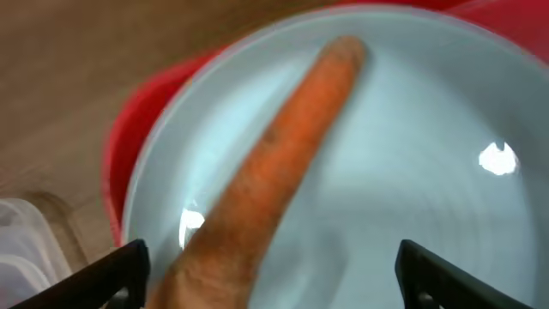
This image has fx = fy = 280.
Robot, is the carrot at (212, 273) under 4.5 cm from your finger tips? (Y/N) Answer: Y.
